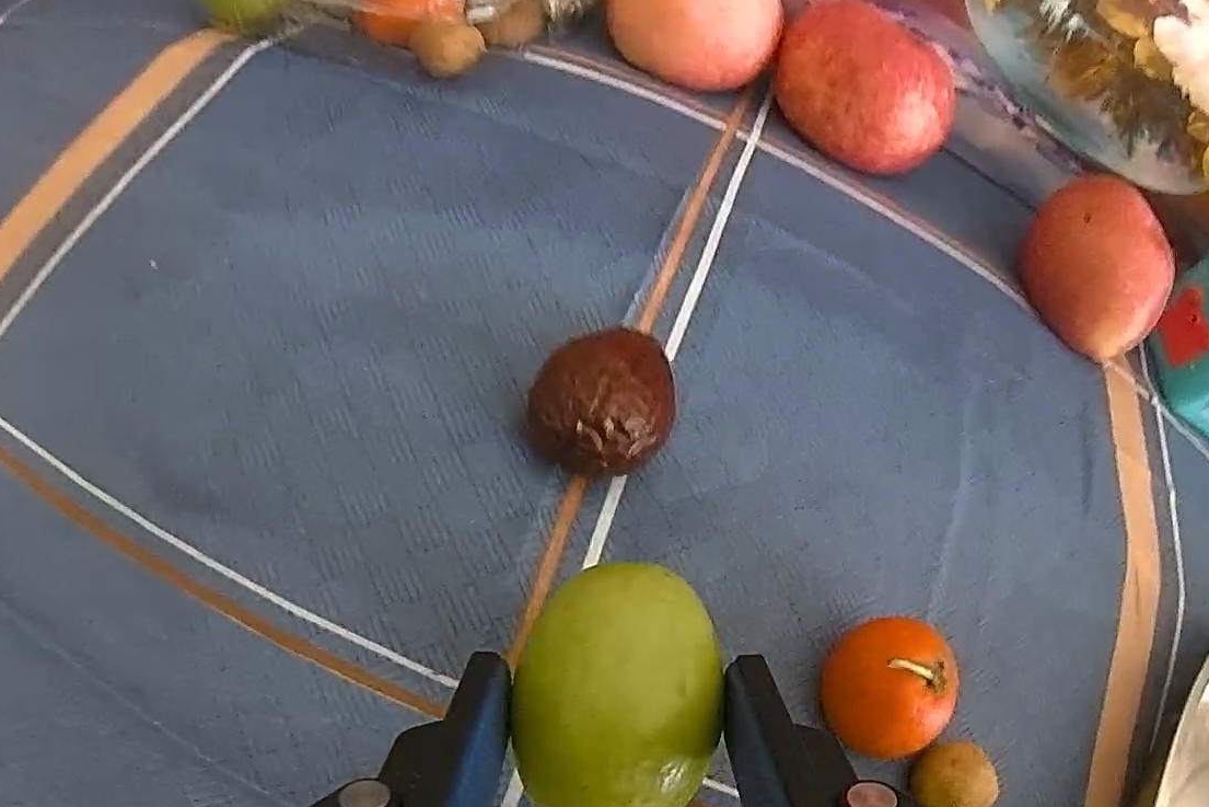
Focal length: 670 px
In terms of depth, which comes first from the camera: the green fruit near 618,682 or the wrinkled dark fruit near 600,411? Reply in plain English.
Answer:
The green fruit is closest.
From this photo, how wide is the wrinkled dark fruit near 600,411? Reply in plain English.
Answer:
Probably around 35mm.
Give me the range from the camera to the tangerine near 892,672. Reply in plain English.
Answer:
That's 140mm.
From the tangerine near 892,672, how far is the green fruit near 618,682? Reply in plain English.
Answer:
Approximately 74mm.
